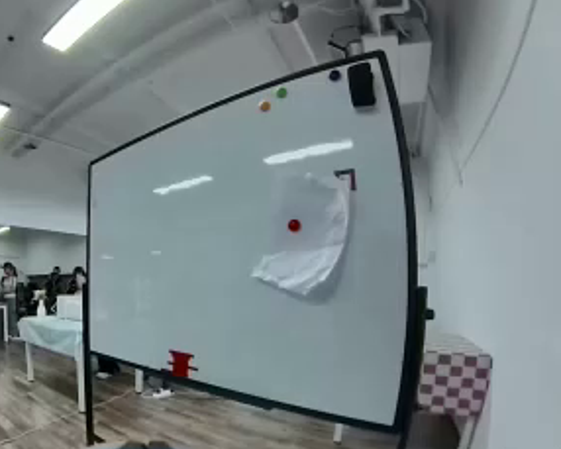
[request] Does the gap between the lens and point [387, 240] exceed 0.5 m? (yes/no)
[reply] yes
[request] Looking at this photo, what's the depth of point [324, 177]?
[reply] roughly 0.798 m
[request] Can you tell how far point [401, 246] is from the camera?
[reply] roughly 0.716 m
[request] Between point [120, 302] and point [128, 22], which is at greater depth?
[reply] point [128, 22]
[request] Check which of point [118, 212] and point [24, 259] is farther from the camera.
[reply] point [24, 259]
[request] Estimate the distance that separates point [401, 246] and point [128, 22].
[reply] roughly 3.215 m
[request] how far is it point [24, 259] to point [324, 177]
[reply] roughly 5.592 m
[request] Please compute the straight-line distance between point [118, 212] and point [387, 240].
[reply] roughly 0.952 m
